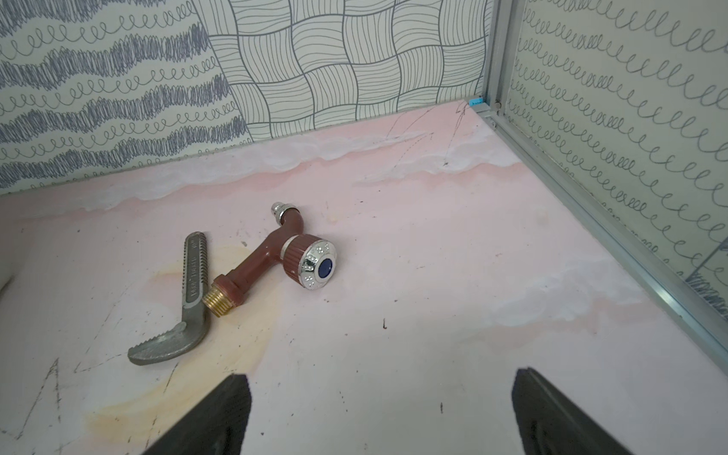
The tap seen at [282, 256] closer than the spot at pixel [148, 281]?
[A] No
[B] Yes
B
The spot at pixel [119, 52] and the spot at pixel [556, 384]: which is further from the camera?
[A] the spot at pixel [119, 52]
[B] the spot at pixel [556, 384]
A
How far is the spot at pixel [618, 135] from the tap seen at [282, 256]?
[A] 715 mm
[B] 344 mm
B
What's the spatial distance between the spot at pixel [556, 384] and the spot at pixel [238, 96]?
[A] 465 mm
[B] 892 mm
A
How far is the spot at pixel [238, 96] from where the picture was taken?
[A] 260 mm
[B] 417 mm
B
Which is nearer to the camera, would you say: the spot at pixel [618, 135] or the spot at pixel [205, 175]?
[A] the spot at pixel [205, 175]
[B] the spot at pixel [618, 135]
B
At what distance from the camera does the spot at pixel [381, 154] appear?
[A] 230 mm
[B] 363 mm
B
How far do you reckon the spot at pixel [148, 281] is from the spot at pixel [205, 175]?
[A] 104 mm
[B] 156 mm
B
